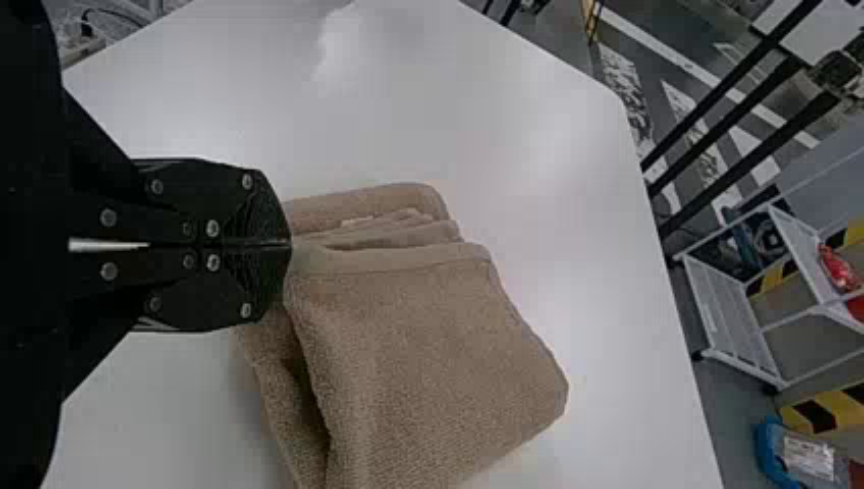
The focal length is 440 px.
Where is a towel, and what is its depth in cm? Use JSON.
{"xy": [412, 382], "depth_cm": 25.5}
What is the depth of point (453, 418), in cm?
25.1
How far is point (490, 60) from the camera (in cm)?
67.4
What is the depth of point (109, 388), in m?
0.22
